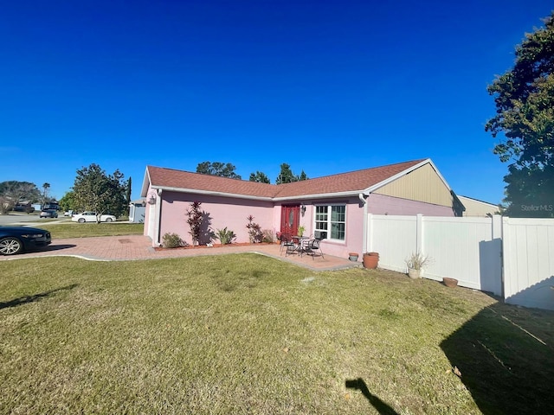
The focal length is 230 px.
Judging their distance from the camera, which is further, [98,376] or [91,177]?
[91,177]

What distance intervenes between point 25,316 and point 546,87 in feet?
68.4

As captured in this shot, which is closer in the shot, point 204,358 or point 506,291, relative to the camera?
point 204,358

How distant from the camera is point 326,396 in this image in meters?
2.54

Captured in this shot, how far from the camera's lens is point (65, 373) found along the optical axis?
2684 mm

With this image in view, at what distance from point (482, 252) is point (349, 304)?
4.70m

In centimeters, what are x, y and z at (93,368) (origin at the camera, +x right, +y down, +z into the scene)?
(-220, 194, 279)

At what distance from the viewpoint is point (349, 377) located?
285 centimetres

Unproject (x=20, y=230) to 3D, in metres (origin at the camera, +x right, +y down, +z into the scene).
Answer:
(-10.65, 0.95, 9.62)

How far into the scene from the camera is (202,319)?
4.17 meters

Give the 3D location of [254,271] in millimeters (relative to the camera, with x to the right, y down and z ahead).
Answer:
(-761, 2110, 7691)

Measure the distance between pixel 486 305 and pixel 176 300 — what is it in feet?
23.7

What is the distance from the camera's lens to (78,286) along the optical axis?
5.66 meters

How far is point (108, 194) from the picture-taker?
101ft

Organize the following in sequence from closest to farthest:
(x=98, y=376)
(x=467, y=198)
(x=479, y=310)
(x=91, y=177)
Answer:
(x=98, y=376)
(x=479, y=310)
(x=467, y=198)
(x=91, y=177)

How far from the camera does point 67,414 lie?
215 cm

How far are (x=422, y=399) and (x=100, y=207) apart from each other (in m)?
37.3

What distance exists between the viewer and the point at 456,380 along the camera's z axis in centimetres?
287

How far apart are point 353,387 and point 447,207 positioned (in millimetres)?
16521

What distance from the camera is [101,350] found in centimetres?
315

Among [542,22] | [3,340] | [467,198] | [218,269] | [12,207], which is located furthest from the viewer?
[12,207]

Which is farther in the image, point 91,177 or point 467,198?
point 91,177

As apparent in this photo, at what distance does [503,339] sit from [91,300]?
7.76 metres
